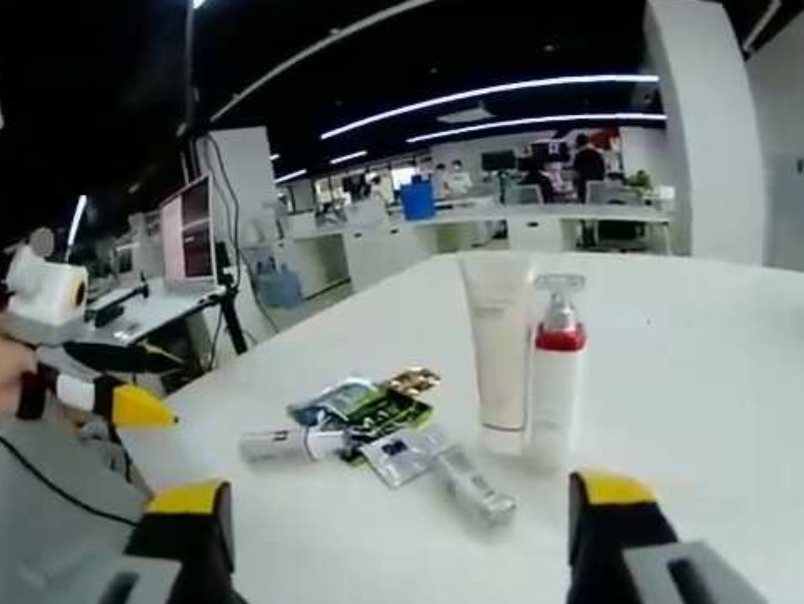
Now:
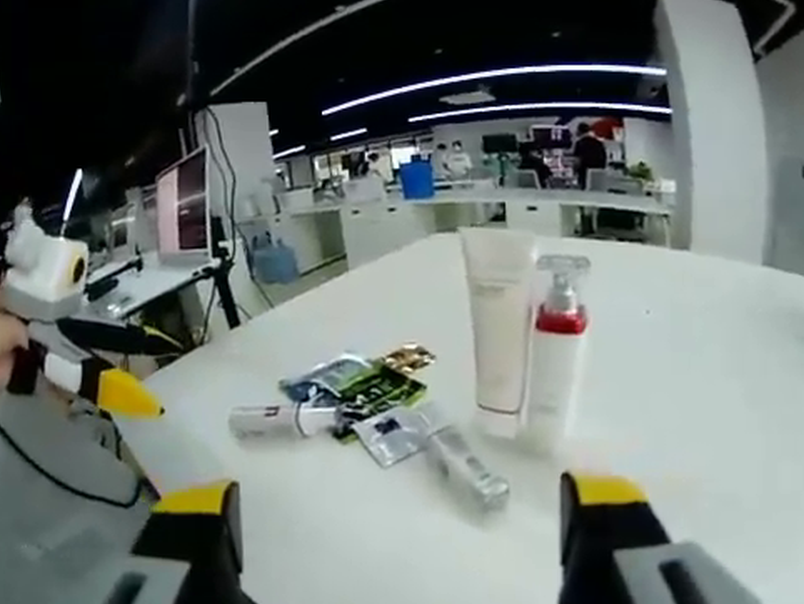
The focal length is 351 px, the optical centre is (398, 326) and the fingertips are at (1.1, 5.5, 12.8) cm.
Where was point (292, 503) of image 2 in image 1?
[302, 524]
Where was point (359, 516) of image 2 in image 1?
[368, 536]
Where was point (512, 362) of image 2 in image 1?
[514, 381]
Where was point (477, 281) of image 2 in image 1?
[477, 302]
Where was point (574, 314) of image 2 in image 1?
[573, 331]
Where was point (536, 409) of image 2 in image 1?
[539, 426]
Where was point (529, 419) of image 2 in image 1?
[533, 435]
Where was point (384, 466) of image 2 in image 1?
[392, 487]
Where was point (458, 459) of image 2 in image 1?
[464, 478]
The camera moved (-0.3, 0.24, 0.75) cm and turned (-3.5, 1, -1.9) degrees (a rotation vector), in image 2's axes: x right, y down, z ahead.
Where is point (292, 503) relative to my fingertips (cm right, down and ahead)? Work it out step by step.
In image 1: (302, 524)
Lens distortion: too large to triangulate
Estimated depth ≈ 26.0 cm
Right of the camera ≈ -9.0 cm
Down from the camera ≈ 14.9 cm
From the fingertips = (right, down, depth) - fingertips = (-9.0, 14.9, 26.0) - (1.1, 5.5, 12.8) = (-10.1, 9.4, 13.2) cm
Between the fingers? no
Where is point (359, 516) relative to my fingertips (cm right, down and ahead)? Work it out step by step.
In image 1: (368, 536)
Lens distortion: too large to triangulate
Estimated depth ≈ 24.4 cm
Right of the camera ≈ -3.1 cm
Down from the camera ≈ 14.8 cm
From the fingertips = (right, down, depth) - fingertips = (-3.1, 14.8, 24.4) - (1.1, 5.5, 12.8) = (-4.2, 9.3, 11.6) cm
Between the fingers? no
